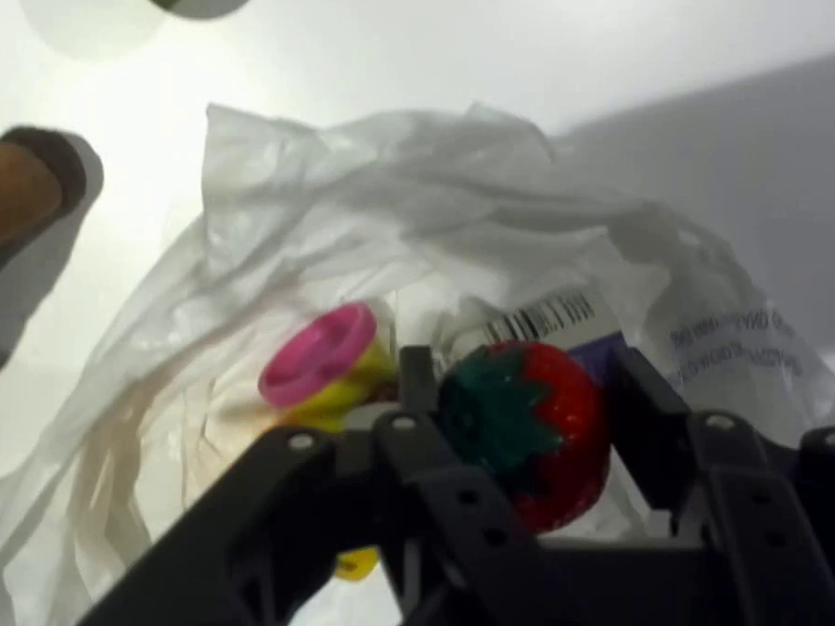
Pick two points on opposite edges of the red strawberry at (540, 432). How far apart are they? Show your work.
True size ~ 4.3 cm
Opposite edges: (466, 356), (600, 493)
Size in pixels = sqrt((600 - 466)**2 + (493 - 356)**2) = 192 px
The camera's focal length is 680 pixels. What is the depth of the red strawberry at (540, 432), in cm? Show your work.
Distance from the camera = focal length * true size / size in pixels = 680 * 4.3 / 192 = 15.2 cm
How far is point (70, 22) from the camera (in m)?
0.25
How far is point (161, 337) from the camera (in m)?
0.22
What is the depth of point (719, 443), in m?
0.12
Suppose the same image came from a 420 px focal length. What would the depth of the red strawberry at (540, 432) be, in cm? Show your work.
Distance from the camera = focal length * true size / size in pixels = 420 * 4.3 / 192 = 9.4 cm
